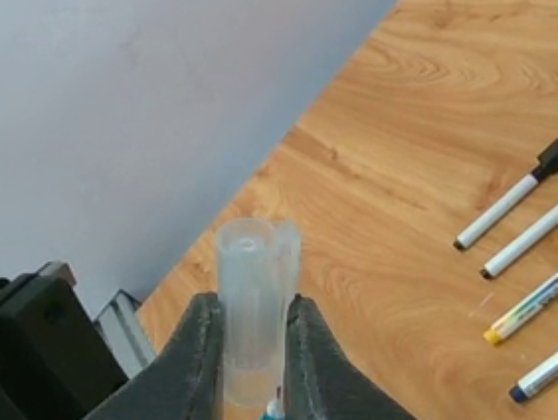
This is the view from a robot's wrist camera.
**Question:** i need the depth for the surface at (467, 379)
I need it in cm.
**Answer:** 47

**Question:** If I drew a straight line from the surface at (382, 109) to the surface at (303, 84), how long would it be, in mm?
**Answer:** 186

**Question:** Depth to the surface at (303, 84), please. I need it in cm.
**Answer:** 89

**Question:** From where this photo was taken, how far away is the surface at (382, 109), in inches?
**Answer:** 29

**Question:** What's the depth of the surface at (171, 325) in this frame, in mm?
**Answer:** 759

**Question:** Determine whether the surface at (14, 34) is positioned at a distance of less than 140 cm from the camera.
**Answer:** Yes.

